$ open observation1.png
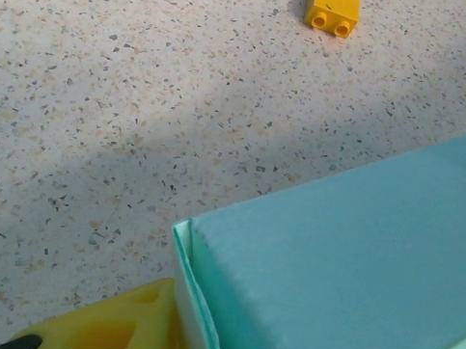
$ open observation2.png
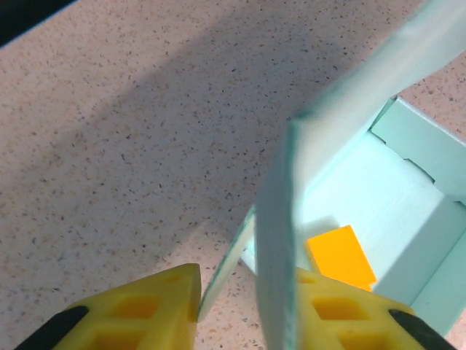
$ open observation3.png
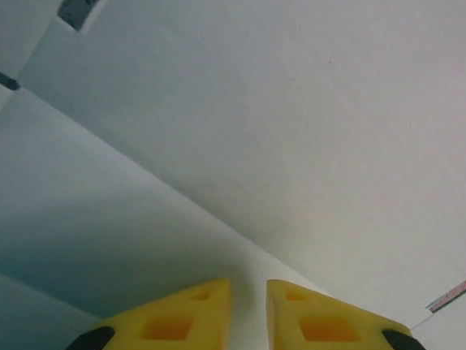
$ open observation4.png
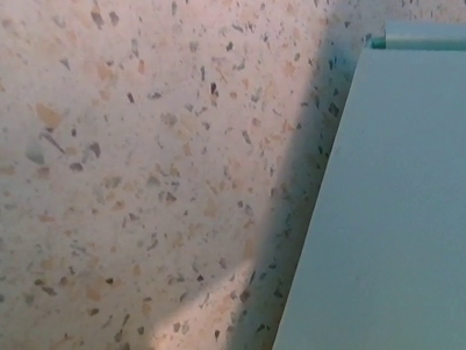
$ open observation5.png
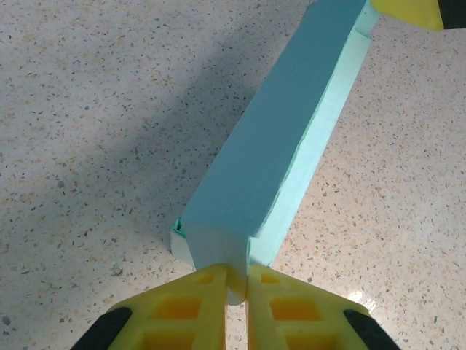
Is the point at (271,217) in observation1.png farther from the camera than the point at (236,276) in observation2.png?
nope
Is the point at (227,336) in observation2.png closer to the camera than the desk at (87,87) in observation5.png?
yep
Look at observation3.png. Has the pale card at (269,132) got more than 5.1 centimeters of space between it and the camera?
yep
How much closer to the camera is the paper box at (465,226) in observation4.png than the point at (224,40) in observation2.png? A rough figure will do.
17 centimeters
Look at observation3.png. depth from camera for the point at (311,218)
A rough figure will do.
~9 centimeters
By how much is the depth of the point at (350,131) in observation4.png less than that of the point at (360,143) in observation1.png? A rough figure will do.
9 centimeters
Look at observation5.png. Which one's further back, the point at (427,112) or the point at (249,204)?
the point at (427,112)
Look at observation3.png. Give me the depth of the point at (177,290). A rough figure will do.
~9 centimeters
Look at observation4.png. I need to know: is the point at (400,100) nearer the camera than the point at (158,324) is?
nope
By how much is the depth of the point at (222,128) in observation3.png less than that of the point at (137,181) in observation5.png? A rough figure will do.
13 centimeters
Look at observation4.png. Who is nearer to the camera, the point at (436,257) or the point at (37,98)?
the point at (37,98)
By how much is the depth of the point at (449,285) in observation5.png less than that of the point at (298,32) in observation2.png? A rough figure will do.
4 centimeters
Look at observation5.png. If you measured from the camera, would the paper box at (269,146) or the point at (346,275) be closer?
the paper box at (269,146)
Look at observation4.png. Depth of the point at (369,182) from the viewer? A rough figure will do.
~11 centimeters
